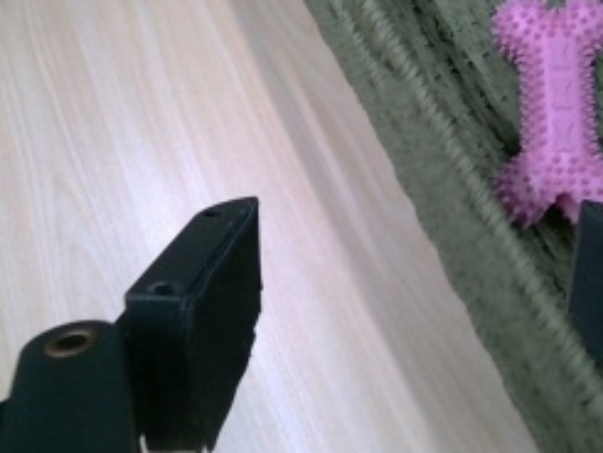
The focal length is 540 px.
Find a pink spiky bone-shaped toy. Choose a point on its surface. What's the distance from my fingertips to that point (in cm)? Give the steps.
Where the fingertips would meet: pixel (405, 225), depth ≈ 11.2 cm
Pink spiky bone-shaped toy: pixel (550, 40), depth ≈ 25.2 cm
Ahead = object depth - fingertip depth = 25.2 - 11.2 = 14.0 cm
Right of the fingertips ≈ 7.9 cm
Down from the fingertips ≈ -7.9 cm
Distance = √(ahead² + right² + down²) = √(14.0² + 7.9² + (-7.9)²) = 17.9 cm
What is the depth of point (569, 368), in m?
0.118
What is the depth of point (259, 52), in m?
0.311
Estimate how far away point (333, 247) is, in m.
0.270
